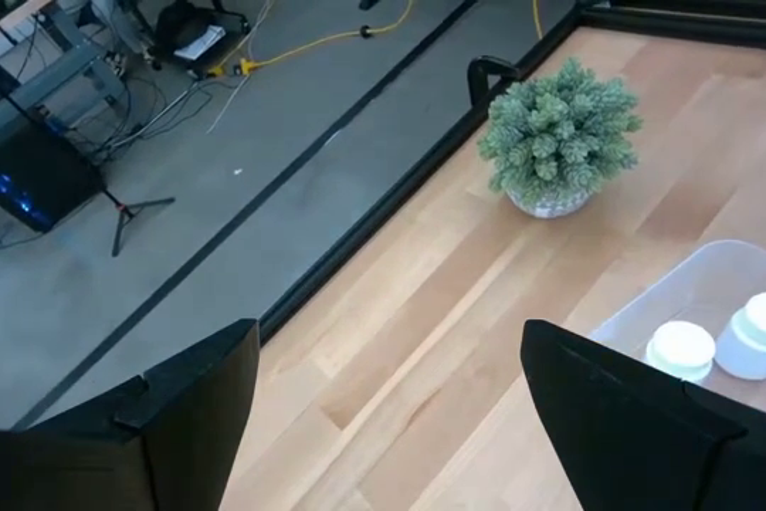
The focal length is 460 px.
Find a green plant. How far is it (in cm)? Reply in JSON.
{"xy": [558, 146], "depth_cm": 42.6}
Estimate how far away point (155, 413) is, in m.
0.065
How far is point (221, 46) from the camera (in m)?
3.121
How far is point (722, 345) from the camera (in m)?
0.361
